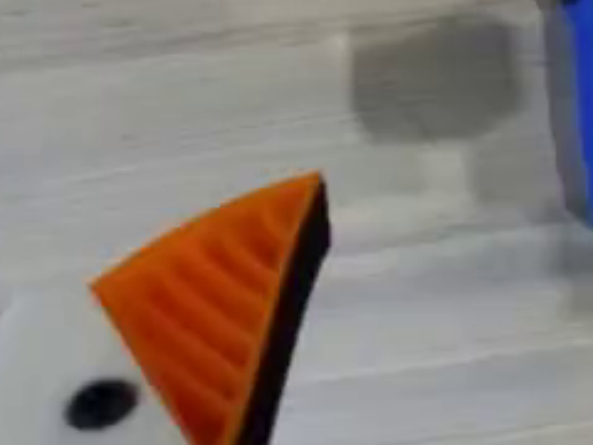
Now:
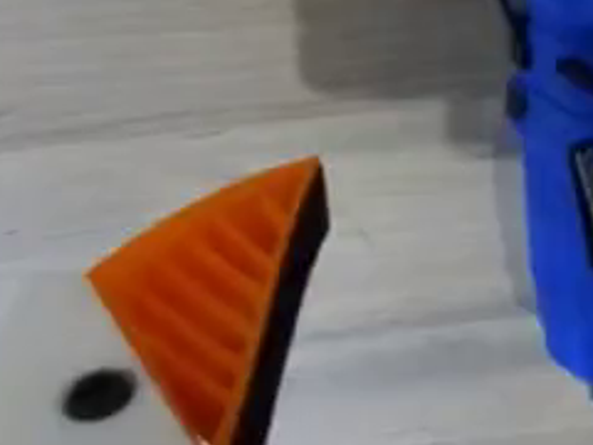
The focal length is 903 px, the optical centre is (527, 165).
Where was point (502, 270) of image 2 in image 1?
[554, 170]
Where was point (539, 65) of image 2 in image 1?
out of view
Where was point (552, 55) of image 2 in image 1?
out of view
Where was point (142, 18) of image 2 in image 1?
out of view
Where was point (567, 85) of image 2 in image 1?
out of view
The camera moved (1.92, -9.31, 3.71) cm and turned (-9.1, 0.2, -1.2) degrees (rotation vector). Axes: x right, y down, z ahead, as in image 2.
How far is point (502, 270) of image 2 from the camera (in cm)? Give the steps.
Same point in image 1: (554, 170)
Lens distortion: small
Corrected for the turn = (554, 170) rotated by (9.1, -0.2, 1.2) degrees = (553, 26)
Shift in y = 26 - 270 = -244 px
Pixels from centre = 26 - 165 = -139 px
Depth = (focal length × move down - pixels from centre × move ahead) / shift = (903 × (-9.31) - (-139) × 3.71) / (-244) = (-8406.93 - (-515.69)) / (-244) = -7891.24 / (-244) = 32.3 cm
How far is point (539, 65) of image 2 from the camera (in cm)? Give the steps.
Same point in image 1: out of view, so can't triangulate
Depth by eye ≈ 26.0 cm
